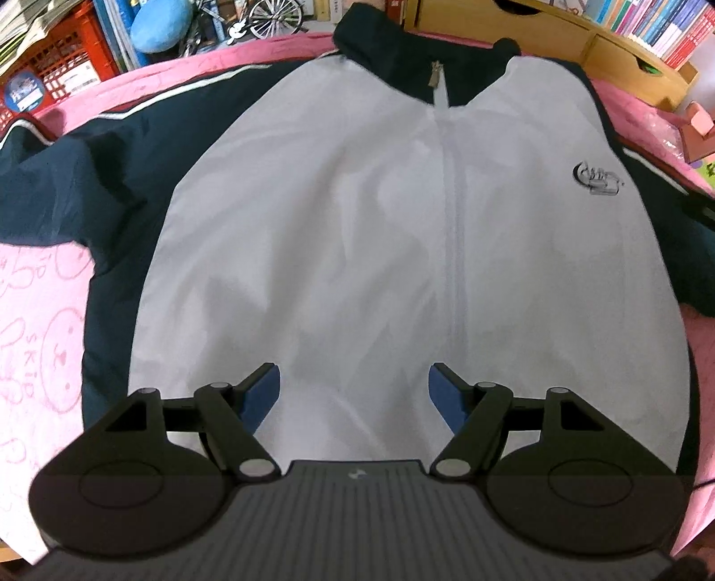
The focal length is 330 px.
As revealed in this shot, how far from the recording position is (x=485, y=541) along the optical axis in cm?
3.9

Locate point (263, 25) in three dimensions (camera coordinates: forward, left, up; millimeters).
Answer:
(275, 105, 299)

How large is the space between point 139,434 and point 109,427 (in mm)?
14

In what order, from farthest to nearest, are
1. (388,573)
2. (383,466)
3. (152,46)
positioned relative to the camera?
(152,46), (383,466), (388,573)

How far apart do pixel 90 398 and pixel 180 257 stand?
4.22 inches

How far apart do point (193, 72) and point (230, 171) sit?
18.2 centimetres

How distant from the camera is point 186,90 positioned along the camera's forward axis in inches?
9.39

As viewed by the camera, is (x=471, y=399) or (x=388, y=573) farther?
(x=471, y=399)

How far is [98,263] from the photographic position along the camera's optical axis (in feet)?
0.546

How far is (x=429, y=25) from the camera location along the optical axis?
0.885 ft

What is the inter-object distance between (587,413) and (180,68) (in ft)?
1.367

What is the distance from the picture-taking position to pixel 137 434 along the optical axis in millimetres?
62

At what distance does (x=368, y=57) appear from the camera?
0.252 metres

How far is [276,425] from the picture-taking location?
16.7cm

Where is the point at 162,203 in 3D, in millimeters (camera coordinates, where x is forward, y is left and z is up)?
(195, 133, 61)

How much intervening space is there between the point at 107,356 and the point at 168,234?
0.284 feet

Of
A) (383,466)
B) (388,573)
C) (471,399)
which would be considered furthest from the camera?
(471,399)

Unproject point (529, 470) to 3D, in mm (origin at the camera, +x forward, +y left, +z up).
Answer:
(54, -35, -36)

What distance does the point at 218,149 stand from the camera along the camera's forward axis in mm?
212

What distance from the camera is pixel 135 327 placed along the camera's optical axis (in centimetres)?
16.4

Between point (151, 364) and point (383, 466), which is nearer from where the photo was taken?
point (383, 466)

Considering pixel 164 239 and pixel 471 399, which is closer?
pixel 471 399

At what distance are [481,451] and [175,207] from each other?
0.714 ft
